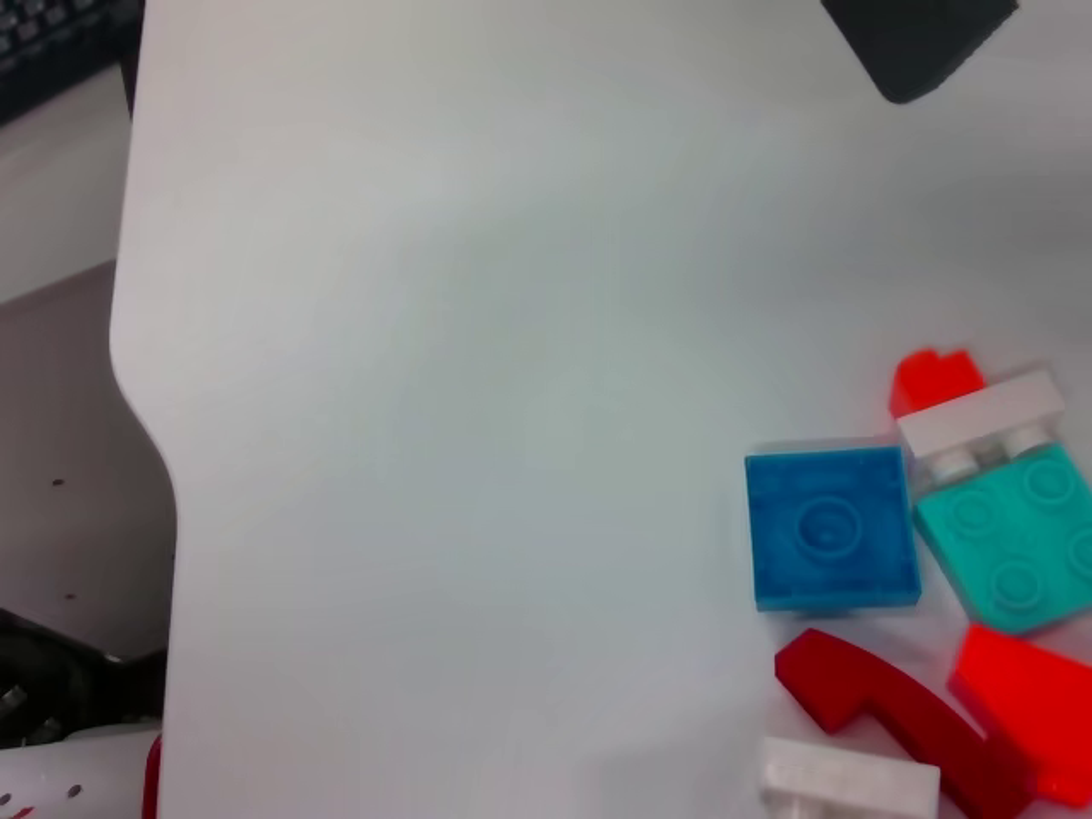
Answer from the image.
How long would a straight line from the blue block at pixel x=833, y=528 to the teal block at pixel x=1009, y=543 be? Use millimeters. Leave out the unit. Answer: 33
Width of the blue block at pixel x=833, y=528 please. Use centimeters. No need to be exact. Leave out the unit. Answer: 3
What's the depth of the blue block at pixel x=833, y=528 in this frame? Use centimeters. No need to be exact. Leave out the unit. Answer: 21
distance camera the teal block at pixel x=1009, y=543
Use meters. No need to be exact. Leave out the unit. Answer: 0.20
